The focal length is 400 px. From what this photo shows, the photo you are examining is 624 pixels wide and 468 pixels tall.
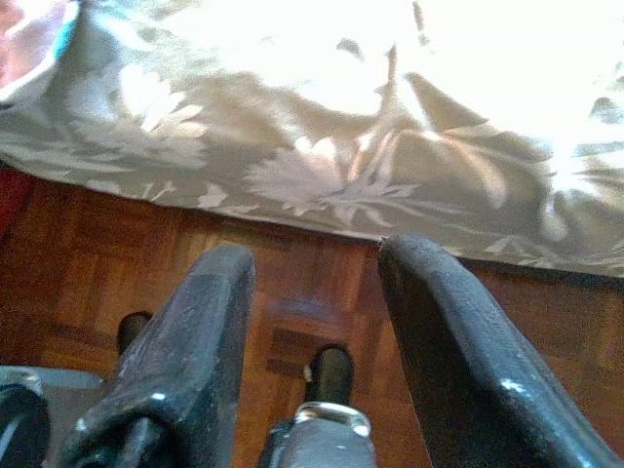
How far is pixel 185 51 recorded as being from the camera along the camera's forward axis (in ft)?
0.926

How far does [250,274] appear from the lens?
0.091m

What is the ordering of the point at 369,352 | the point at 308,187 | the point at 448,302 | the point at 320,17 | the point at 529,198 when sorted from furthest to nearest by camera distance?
the point at 369,352
the point at 308,187
the point at 529,198
the point at 320,17
the point at 448,302

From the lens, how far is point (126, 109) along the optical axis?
0.315 meters

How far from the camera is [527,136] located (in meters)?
0.294

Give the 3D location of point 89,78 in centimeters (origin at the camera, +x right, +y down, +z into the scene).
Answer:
(-16.8, -11.7, 29.8)

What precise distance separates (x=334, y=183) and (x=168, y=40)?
17.8cm

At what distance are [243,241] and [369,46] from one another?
18.71 inches

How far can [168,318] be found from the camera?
0.215 feet

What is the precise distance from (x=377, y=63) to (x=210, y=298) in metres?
0.255

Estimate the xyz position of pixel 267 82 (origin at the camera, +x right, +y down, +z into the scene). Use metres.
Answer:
(-0.030, -0.110, 0.288)

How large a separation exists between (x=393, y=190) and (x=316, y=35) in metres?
0.150

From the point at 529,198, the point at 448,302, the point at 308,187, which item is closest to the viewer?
the point at 448,302

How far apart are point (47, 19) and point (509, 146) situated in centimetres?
32.8

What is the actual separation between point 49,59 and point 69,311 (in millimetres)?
587

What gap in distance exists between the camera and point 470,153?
305mm

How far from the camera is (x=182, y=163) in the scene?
1.237ft

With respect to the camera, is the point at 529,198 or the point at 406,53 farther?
the point at 529,198

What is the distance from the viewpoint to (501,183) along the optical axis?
0.325 metres

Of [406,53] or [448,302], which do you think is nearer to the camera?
[448,302]

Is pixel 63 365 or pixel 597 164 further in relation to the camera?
pixel 63 365

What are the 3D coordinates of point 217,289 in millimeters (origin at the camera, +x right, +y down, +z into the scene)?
(-16, 11, 71)

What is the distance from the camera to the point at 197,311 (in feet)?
0.213
